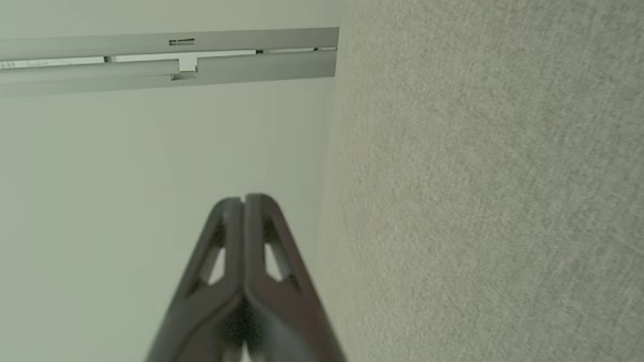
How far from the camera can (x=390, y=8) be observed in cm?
33.1

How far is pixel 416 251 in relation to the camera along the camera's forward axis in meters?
0.31

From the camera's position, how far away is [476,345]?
25.9cm

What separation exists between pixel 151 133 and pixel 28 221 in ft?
0.73

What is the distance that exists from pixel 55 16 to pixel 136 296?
1.467 ft

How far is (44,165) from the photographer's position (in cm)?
69.3

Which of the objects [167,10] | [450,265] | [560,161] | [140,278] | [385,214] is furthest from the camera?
[140,278]

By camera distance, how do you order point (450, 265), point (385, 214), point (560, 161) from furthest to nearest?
point (385, 214), point (450, 265), point (560, 161)

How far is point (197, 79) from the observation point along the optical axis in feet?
2.30

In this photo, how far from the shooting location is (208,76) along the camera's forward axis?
0.70m

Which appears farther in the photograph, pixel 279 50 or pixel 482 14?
pixel 279 50

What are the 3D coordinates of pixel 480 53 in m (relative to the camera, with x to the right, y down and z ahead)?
(0.064, -0.053, 0.239)

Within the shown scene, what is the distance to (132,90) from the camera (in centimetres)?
68.6

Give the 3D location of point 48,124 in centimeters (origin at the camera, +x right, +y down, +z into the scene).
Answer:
(-35.8, -7.4, 67.1)

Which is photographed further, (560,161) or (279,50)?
(279,50)

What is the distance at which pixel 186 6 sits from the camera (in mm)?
659

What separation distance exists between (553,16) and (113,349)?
874 mm

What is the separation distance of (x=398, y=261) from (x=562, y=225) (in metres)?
0.15

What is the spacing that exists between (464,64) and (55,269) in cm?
72.1

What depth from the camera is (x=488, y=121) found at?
0.777 ft

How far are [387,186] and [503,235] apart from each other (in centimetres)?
12.6

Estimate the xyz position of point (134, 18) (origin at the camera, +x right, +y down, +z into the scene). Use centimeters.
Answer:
(-23.1, -20.3, 64.8)

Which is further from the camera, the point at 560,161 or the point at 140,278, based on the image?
the point at 140,278
